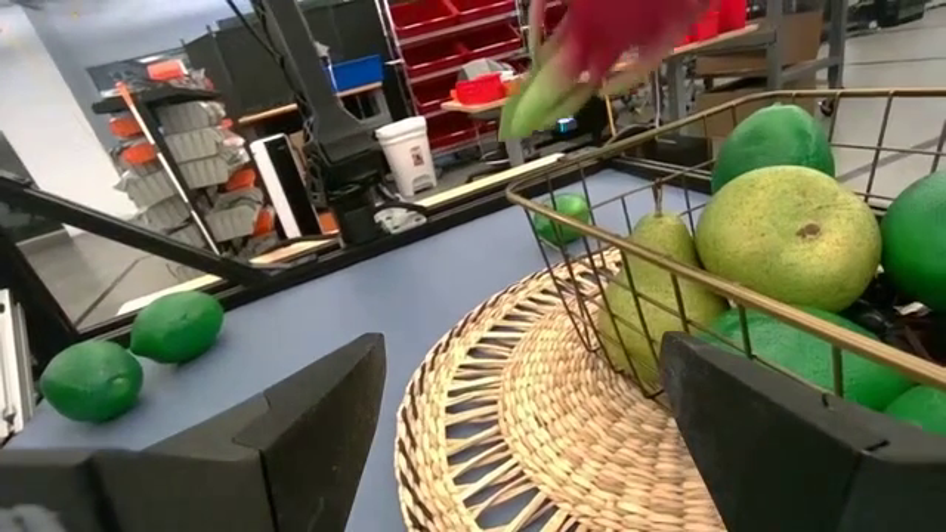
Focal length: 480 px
Question: To push the green lime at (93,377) toward the pear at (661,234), should I put my hand on the right or left side of the green lime, as seen from the camera?
A) right
B) left
Answer: B) left

Question: If a push sent the green lime sliding away from the pear, which direction would it head from the camera's viewpoint, left or right?
A) right
B) left
Answer: B) left

Question: If a portrait-mode effect kept the foreground crisp and blurred the background, which of the pear or the green lime would end up sharper?
A) the green lime
B) the pear
Answer: B) the pear

Question: For an observer way out past the green lime and the pear, facing the camera, which would be the foreground object, the green lime or the pear?
A) the green lime
B) the pear
Answer: A) the green lime

